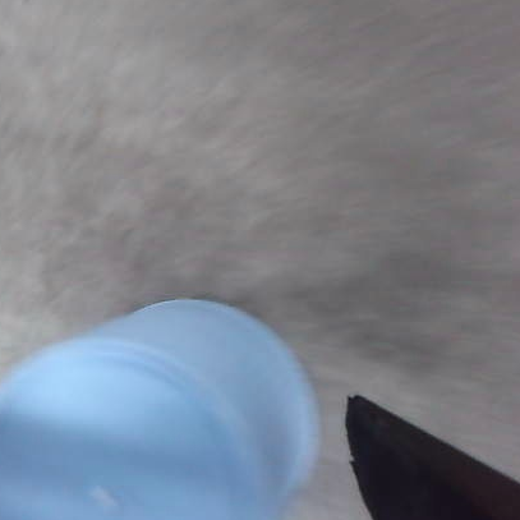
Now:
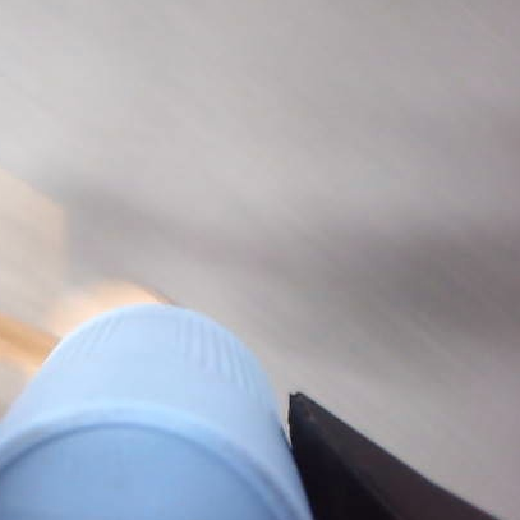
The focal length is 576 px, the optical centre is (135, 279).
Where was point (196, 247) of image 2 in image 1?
out of view
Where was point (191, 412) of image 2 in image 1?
moved
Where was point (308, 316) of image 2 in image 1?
[59, 182]
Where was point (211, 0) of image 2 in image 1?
out of view
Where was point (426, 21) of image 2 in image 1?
out of view
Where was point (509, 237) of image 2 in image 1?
[368, 27]
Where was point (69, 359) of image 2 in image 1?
moved
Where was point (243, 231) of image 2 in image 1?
out of view
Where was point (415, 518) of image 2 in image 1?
on the gripper
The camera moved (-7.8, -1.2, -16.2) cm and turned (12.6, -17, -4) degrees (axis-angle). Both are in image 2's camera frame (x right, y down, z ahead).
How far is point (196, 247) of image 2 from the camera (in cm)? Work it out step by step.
In image 1: out of view, so can't triangulate
Depth ≈ 45.3 cm
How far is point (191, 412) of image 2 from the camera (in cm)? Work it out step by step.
In image 1: it moved, so can't triangulate
Depth ≈ 8.1 cm
